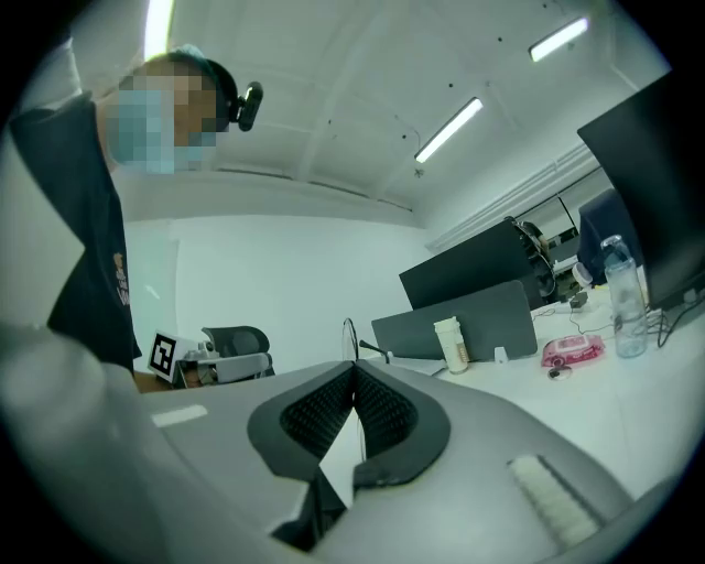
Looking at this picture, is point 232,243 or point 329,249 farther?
point 329,249

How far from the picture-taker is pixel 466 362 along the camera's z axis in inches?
18.53

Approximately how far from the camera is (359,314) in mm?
1953

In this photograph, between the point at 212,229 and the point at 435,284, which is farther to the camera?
the point at 212,229

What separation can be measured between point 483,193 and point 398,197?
175.2cm

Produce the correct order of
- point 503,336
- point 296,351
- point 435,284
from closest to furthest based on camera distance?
point 503,336, point 435,284, point 296,351

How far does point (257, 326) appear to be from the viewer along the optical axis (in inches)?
56.33

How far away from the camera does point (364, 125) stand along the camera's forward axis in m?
1.813

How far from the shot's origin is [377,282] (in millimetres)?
2258

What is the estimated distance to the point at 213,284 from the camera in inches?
53.74

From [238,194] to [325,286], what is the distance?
1802mm

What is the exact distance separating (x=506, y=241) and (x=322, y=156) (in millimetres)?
2718

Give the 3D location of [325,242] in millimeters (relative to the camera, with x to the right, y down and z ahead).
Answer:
(-380, -484, 2145)

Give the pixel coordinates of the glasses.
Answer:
[349, 336]

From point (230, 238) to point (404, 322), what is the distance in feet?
6.466

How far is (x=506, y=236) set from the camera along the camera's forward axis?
0.490m

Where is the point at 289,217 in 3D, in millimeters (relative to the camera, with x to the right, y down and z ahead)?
(-867, -825, 2054)

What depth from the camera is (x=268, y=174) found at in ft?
7.309
